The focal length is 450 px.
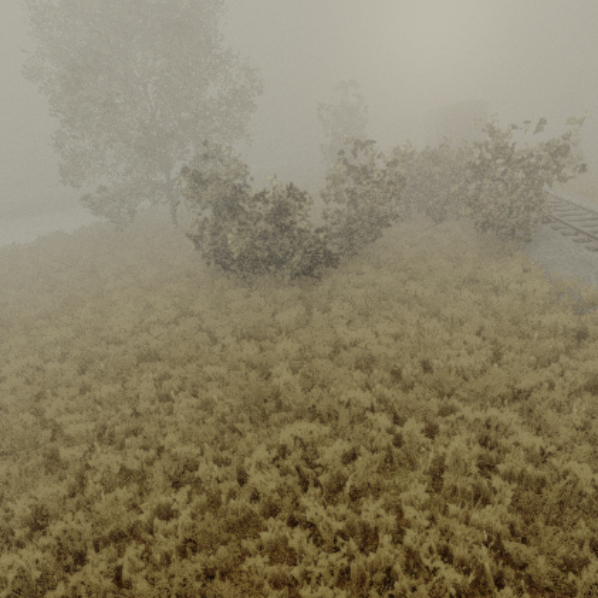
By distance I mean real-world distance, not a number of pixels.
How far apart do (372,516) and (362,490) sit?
1044 millimetres

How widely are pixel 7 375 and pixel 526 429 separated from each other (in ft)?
36.7

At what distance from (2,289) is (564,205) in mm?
24544

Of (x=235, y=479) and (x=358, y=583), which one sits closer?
(x=358, y=583)

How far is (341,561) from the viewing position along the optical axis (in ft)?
16.0

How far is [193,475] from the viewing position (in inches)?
277

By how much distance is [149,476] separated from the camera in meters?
6.97

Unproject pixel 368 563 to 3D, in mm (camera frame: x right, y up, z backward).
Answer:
(815, -3097, -5055)

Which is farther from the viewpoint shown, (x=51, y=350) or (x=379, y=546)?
(x=51, y=350)

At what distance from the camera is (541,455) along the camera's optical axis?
6.86 m

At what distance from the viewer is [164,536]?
19.3ft

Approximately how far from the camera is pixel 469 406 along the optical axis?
7749mm

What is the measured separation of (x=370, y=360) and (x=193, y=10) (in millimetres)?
21757

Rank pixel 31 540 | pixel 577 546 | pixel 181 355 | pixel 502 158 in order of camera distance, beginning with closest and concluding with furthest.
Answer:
pixel 577 546 < pixel 31 540 < pixel 181 355 < pixel 502 158

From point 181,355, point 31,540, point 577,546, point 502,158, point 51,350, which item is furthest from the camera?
point 502,158

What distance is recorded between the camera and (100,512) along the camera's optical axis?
5.91 meters

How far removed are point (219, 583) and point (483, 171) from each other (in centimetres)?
1555

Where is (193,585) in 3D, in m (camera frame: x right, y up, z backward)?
(-1.19, -3.27, -4.86)

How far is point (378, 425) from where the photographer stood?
7466mm

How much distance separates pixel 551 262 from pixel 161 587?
44.9 feet

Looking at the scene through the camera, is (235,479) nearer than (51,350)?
Yes
